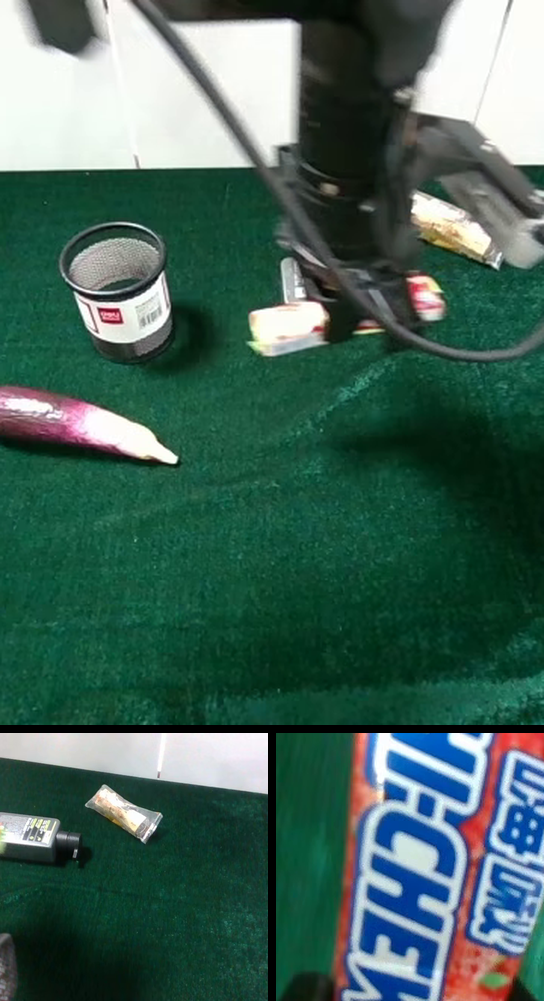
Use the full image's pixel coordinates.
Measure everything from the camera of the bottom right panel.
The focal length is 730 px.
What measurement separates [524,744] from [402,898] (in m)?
0.02

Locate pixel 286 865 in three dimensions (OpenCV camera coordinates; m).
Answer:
(-0.042, 0.000, 0.244)

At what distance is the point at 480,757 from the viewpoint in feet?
0.26

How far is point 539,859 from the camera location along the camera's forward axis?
8.7 centimetres

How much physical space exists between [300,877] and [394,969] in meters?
0.16

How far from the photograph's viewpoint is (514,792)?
0.270ft

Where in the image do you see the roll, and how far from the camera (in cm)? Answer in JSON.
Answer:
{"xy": [467, 852], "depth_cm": 8.5}

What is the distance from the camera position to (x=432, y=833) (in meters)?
0.08

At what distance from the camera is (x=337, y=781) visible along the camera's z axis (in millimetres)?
233

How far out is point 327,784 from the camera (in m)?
0.23

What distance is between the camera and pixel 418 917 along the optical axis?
0.09 meters

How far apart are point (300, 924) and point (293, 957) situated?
0.01 metres

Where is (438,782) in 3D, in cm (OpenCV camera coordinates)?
(0.3, -0.9, 8.1)

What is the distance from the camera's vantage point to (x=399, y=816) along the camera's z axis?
8.3 centimetres
